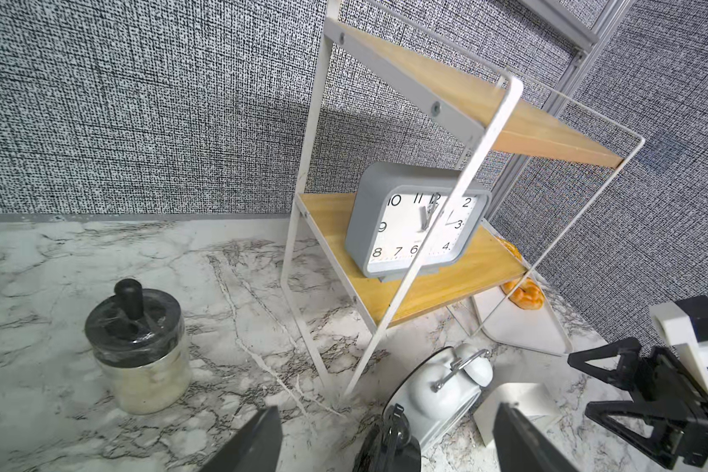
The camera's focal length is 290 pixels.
Question: A person facing toward the camera: which side of the grey clock is the black-lidded jar on for them, left or right?
Answer: right

Question: Sweeping your gaze up the frame from its lower edge, which would you notice first, the black-lidded jar or the grey clock?
Answer: the black-lidded jar

Question: If the photo were rotated 90 degrees clockwise, would the black-lidded jar appear below or above the grey clock?
Answer: above

